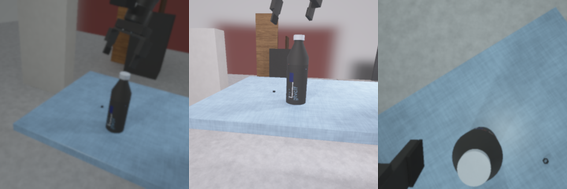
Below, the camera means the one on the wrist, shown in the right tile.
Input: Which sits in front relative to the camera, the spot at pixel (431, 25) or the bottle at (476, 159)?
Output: It's the bottle at (476, 159).
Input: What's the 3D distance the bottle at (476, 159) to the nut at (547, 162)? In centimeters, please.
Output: Just about 23.1 cm.
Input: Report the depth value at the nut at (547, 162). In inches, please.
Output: Its depth is about 13.2 in.
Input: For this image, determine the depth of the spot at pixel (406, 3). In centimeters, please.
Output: The spot at pixel (406, 3) sits about 122.5 cm away.
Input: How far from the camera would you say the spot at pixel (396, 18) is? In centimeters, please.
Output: About 121.4 cm from the camera.
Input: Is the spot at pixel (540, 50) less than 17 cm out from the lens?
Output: No
